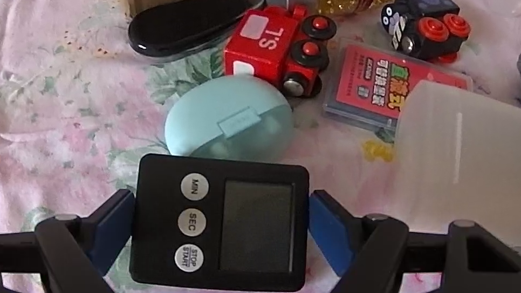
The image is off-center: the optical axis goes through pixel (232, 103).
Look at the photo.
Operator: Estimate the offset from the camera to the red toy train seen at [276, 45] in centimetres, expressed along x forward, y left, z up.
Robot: (19.5, -2.7, 2.8)
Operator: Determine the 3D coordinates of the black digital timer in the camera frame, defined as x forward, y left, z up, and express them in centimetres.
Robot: (13.7, 0.1, -4.3)
